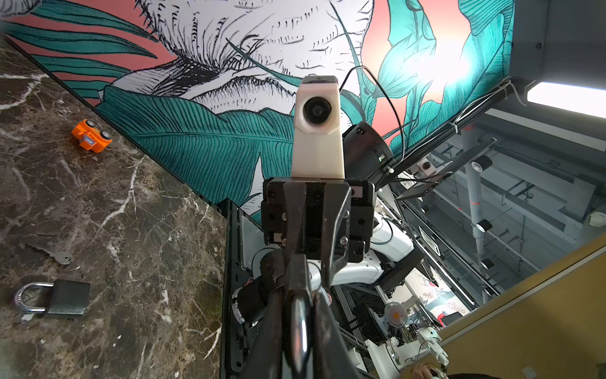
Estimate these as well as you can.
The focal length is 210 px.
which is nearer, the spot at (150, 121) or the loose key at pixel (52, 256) The loose key at pixel (52, 256) is nearer the lens.
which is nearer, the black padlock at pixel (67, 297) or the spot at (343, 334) The black padlock at pixel (67, 297) is nearer the lens.
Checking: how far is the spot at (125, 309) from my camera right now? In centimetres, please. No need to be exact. Roughly 26 cm.
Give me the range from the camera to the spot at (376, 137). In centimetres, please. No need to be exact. Roughly 25 cm from the viewpoint.
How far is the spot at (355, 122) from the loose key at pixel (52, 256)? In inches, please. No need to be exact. Around 25 in.
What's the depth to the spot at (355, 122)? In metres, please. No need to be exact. It's about 0.62 m away.
